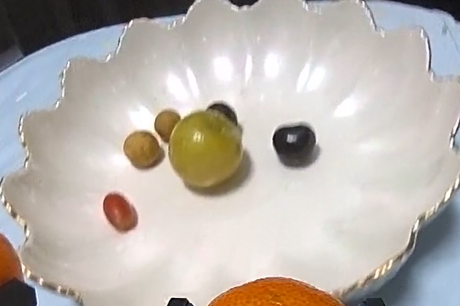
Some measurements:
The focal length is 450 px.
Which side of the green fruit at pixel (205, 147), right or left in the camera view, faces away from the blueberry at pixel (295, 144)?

left

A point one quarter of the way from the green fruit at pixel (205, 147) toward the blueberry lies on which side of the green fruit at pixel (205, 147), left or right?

right

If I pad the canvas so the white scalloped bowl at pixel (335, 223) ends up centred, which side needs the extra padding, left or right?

right

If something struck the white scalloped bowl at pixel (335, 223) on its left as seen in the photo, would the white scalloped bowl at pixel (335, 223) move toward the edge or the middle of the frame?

the edge

